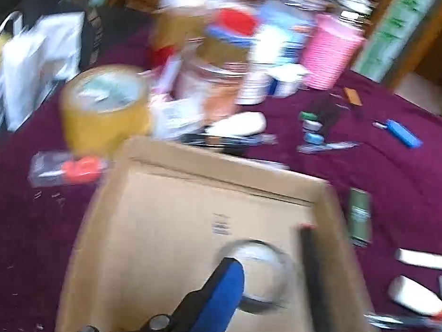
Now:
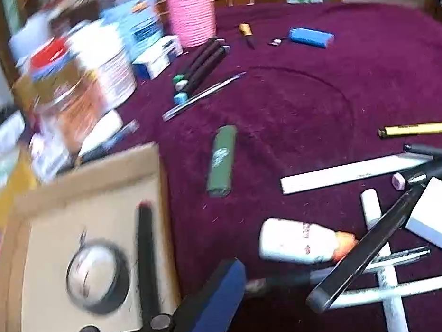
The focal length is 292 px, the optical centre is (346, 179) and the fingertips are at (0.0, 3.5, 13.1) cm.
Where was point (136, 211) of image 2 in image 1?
[295, 231]
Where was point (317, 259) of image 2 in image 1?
[424, 312]
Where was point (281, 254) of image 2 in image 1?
[408, 303]
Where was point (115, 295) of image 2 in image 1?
[279, 301]
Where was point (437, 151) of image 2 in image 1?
out of view
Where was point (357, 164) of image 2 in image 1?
[440, 257]
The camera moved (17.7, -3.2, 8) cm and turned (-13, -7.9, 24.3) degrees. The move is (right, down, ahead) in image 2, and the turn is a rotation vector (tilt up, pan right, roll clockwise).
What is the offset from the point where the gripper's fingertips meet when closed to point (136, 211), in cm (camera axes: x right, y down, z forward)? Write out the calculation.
Match in image 1: (295, 231)
Lens distortion: too large to triangulate
Depth ~ 19.8 cm
Right of the camera ~ -17.6 cm
Down from the camera ~ 2.7 cm
Offset = (right, down, depth) - fingertips = (-17.6, 2.7, 19.8) - (0.0, 3.5, 13.1) = (-17.6, -0.8, 6.7) cm
Is that point where the fingertips would close? no
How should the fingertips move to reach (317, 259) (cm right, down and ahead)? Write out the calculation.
Match in image 1: (424, 312)
Lens distortion: too large to triangulate
Depth ~ 19.0 cm
Right of the camera = (x - centre x) * depth / focal length = (317 - 346) * 19.0 / 292 = -1.9 cm
Down from the camera = (y - centre y) * depth / focal length = (259 - 179) * 19.0 / 292 = 5.2 cm
Offset = (right, down, depth) - fingertips = (-1.9, 5.2, 19.0) - (0.0, 3.5, 13.1) = (-1.9, 1.7, 5.9) cm
Is that point where the fingertips would close? no
